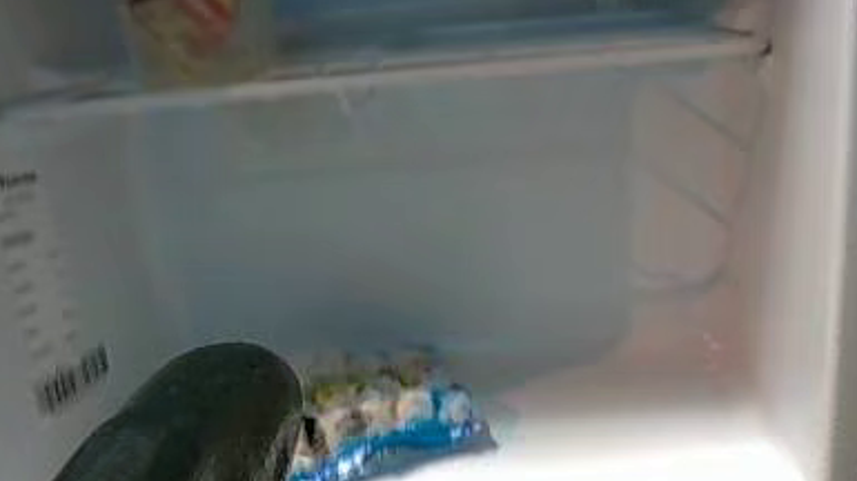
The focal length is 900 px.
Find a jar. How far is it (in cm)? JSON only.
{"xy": [185, 1], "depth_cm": 41.0}
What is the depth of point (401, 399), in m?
0.463
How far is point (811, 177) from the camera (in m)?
0.359
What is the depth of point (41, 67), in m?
0.445
